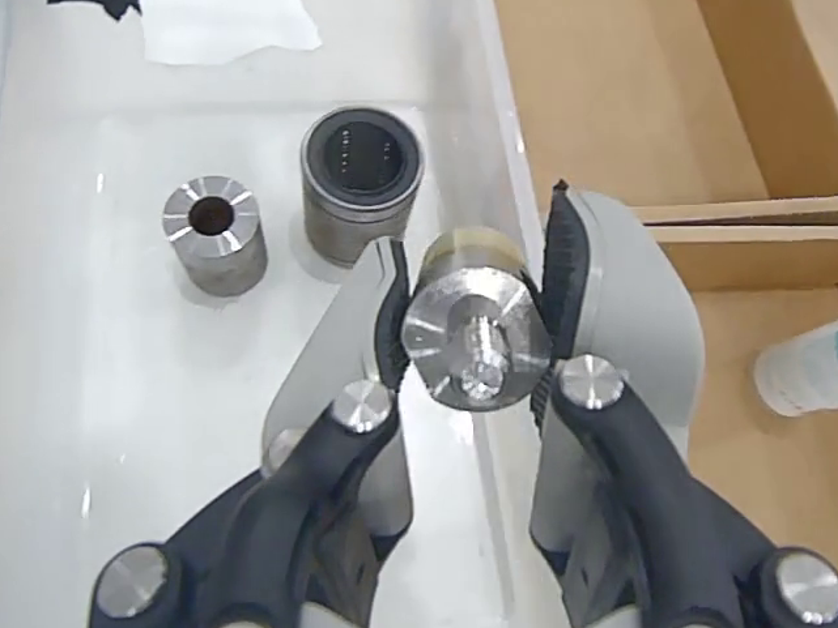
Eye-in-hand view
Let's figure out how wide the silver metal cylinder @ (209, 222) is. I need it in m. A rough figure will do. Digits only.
0.04

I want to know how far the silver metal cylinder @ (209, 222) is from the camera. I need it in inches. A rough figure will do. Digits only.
11

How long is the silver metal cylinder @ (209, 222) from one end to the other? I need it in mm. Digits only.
56

